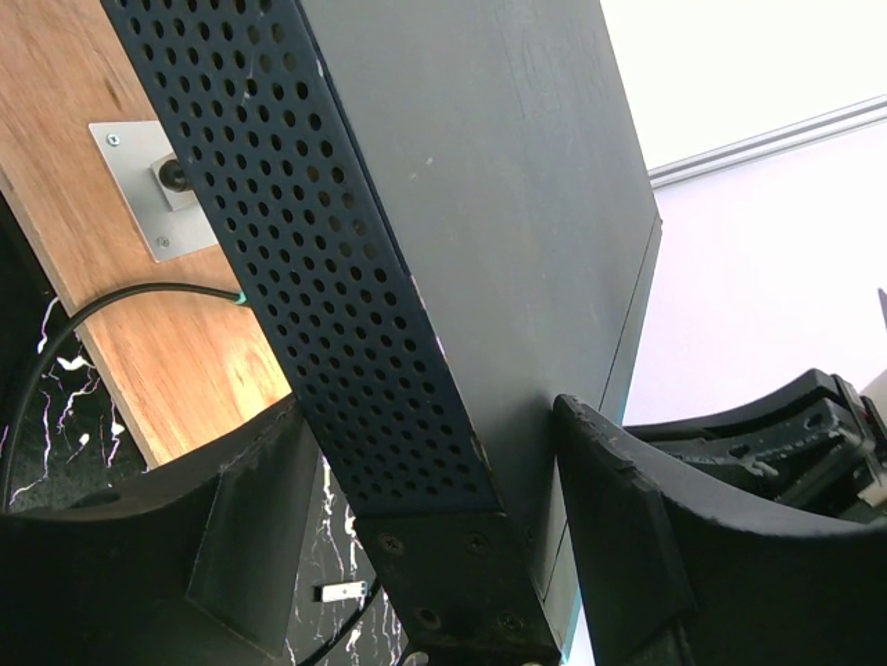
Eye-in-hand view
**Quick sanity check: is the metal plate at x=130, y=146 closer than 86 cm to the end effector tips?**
yes

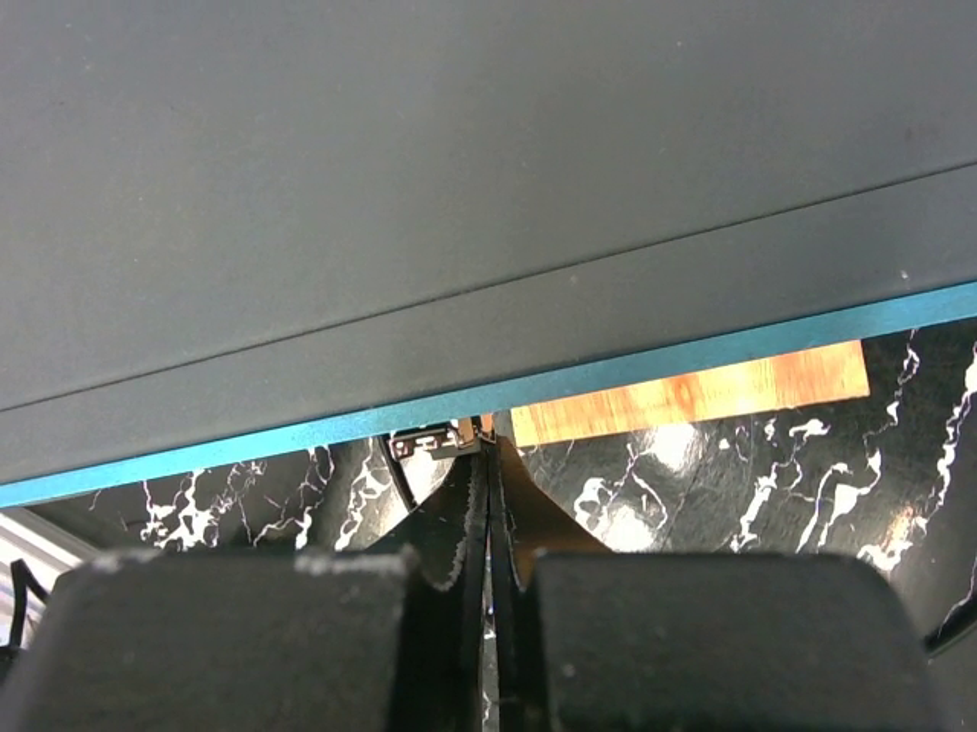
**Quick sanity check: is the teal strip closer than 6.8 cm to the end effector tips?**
no

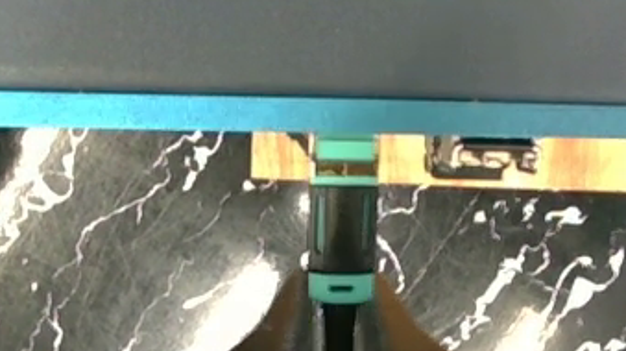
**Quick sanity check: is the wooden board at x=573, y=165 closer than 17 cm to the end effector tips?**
no

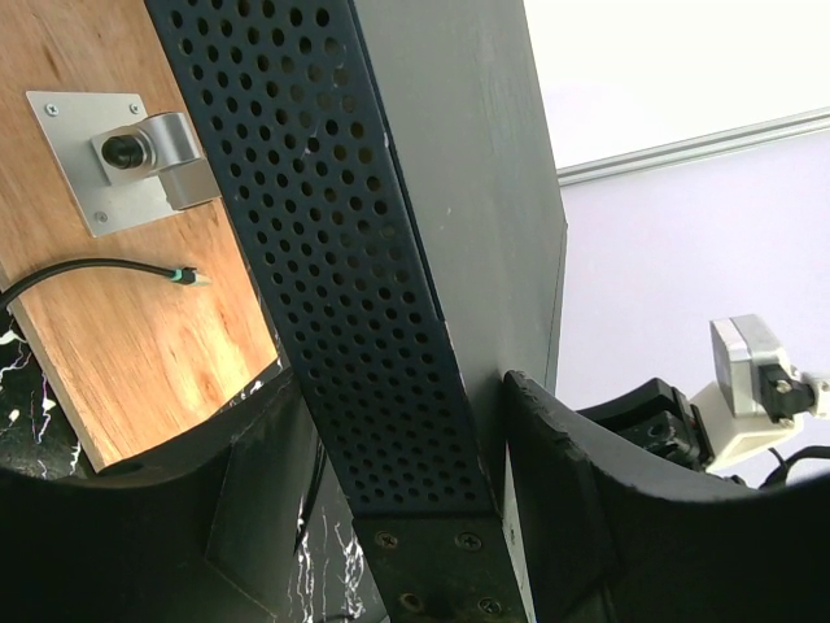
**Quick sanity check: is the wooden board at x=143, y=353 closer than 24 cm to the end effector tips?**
no

